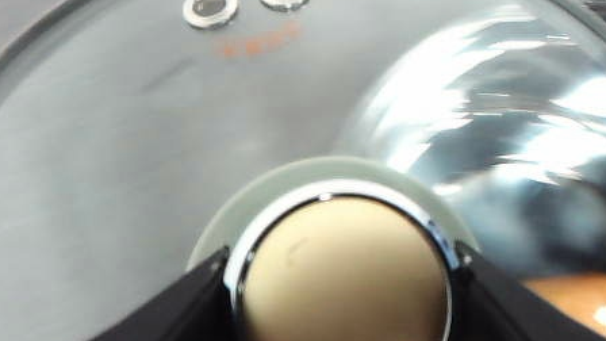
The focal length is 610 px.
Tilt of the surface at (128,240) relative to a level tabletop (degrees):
0
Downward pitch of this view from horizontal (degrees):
75
